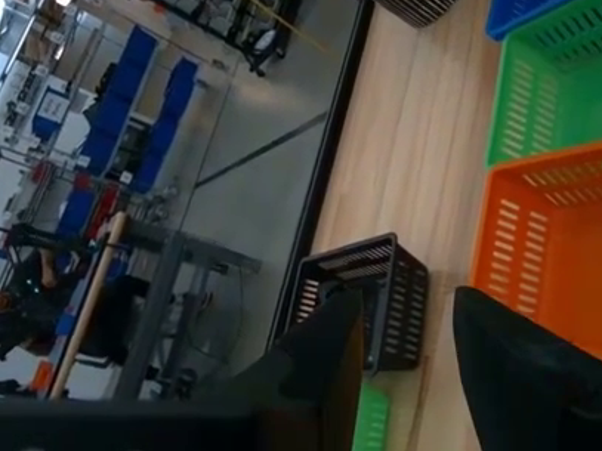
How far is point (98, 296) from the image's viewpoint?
2.842m

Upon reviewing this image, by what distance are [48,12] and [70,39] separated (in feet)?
0.762

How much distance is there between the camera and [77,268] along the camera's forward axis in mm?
3304

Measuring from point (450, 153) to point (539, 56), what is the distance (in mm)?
132

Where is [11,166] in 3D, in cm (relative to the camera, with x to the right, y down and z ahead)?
(-211.7, -43.7, 386.5)

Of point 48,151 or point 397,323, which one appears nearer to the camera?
point 397,323

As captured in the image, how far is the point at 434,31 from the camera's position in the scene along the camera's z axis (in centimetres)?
56.4

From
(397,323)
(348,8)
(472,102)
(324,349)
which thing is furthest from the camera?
(348,8)

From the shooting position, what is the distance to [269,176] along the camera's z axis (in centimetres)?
350.0

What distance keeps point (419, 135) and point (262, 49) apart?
428.6cm

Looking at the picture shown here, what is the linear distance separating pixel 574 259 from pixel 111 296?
2894mm

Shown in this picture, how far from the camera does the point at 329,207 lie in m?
0.632

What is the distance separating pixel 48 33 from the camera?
3.999 meters

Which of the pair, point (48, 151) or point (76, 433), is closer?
point (76, 433)

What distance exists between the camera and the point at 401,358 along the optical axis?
0.370 m

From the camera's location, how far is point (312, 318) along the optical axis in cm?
8.5

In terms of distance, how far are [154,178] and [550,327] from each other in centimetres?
423.6

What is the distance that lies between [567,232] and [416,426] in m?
0.185

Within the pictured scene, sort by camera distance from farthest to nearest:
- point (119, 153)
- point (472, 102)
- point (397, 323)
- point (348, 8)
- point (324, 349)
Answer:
point (119, 153) > point (348, 8) > point (472, 102) > point (397, 323) > point (324, 349)

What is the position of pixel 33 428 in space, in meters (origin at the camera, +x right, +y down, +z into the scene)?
(-0.018, 0.014, 0.036)

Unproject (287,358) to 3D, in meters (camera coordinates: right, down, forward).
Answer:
(-0.002, 0.019, 0.070)

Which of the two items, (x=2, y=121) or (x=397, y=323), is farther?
(x=2, y=121)

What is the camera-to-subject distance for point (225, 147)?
4520mm
